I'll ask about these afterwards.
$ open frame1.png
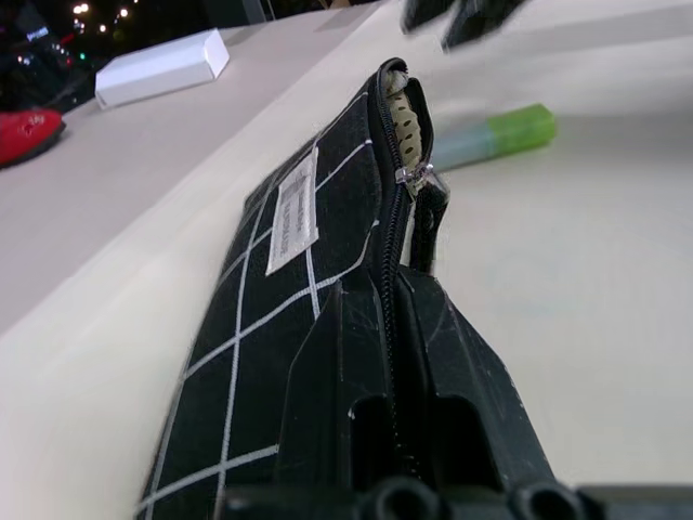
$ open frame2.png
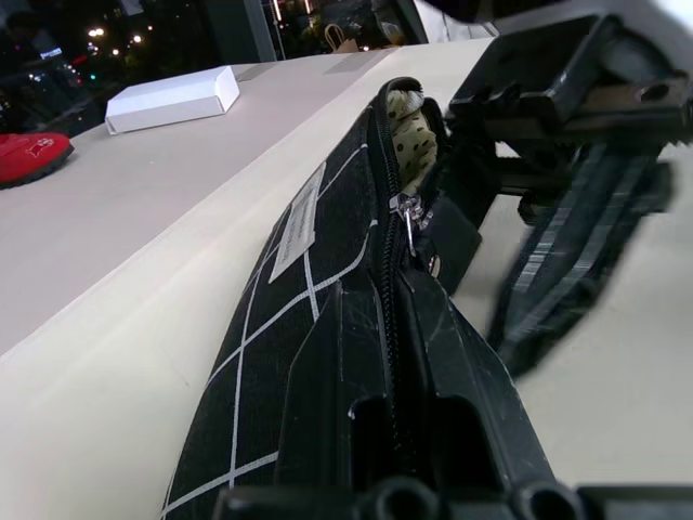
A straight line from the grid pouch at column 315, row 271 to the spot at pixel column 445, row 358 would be 6.8 cm long.
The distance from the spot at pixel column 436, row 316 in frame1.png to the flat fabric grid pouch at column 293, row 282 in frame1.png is 7.5 cm.
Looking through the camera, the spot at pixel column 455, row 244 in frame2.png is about 13.2 cm away.
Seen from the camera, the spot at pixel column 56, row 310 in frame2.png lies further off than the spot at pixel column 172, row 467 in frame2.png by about 11.0 cm.
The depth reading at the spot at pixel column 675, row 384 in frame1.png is 13.7 cm.
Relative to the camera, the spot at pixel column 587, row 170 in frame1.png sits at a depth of 22.8 cm.
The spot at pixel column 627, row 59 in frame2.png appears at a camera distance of 10.7 cm.
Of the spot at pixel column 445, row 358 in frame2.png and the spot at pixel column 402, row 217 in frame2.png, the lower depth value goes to the spot at pixel column 445, row 358 in frame2.png.
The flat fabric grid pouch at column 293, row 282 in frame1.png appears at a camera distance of 14.2 cm.
